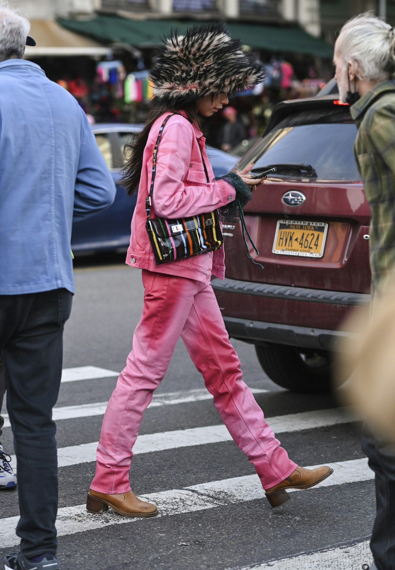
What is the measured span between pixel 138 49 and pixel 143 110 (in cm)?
286

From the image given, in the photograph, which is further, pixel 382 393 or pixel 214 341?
pixel 214 341

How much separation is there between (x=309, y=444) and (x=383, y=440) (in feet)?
12.6

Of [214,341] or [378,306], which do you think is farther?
[214,341]

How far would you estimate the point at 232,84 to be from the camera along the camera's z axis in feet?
22.6

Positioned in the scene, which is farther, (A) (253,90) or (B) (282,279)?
(A) (253,90)

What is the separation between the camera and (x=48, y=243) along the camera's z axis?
5.44 m

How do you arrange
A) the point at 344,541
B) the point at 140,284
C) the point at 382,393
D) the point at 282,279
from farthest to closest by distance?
the point at 140,284, the point at 282,279, the point at 344,541, the point at 382,393

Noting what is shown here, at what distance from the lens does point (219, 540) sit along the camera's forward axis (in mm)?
6484

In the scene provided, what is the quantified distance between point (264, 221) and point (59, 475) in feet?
6.93

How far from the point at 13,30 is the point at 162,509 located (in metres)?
2.45

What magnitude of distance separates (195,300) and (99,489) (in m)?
0.89

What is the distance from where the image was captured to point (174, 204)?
6.58 m

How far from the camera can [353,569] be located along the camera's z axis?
5974mm

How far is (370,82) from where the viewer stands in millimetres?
5253

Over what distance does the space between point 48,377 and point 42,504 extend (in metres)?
0.41

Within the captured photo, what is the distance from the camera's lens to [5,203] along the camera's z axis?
17.5 ft

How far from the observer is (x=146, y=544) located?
21.1 ft

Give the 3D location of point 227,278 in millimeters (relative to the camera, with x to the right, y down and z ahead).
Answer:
(174, -39, 9702)

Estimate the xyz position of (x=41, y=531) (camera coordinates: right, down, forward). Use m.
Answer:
(-0.50, 0.80, 5.46)

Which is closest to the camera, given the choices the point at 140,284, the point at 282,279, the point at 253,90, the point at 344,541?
the point at 344,541

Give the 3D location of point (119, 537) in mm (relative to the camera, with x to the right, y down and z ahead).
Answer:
(-303, 980, 6547)

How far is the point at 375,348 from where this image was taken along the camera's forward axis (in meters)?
4.75
